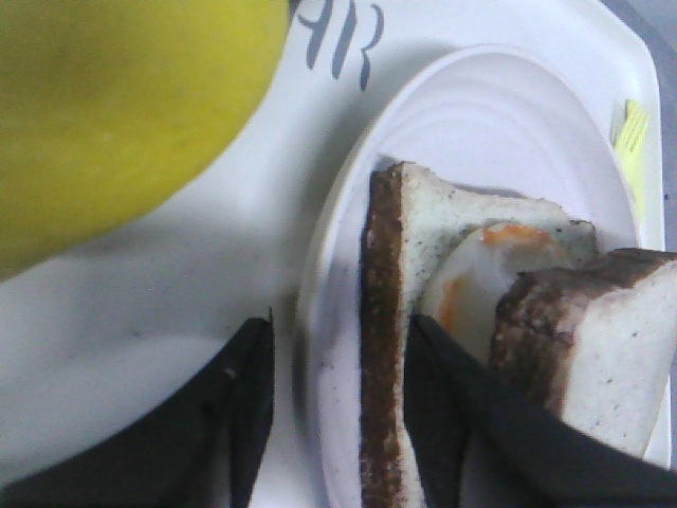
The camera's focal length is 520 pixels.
In this photo, of the spot at pixel x=297, y=225 and the spot at pixel x=483, y=33, the one closer to the camera is the spot at pixel x=297, y=225.
Looking through the camera, the spot at pixel x=303, y=102 is about 154 mm away.
Measured point to point, the spot at pixel x=483, y=33 and the spot at pixel x=303, y=102 are 108 mm apart.
Taking depth into account, the spot at pixel x=444, y=432 and the spot at pixel x=578, y=150 are 174 mm apart.
Along the optical axis, the spot at pixel x=527, y=196 is offset behind the spot at pixel x=444, y=432 by 131 mm.
The spot at pixel x=162, y=123 sits 69 mm from the camera.
Going straight from the spot at pixel x=527, y=196 to the spot at pixel x=297, y=225 covers 116 mm.
The z-distance from the camera to the spot at pixel x=578, y=150 is 225 mm.
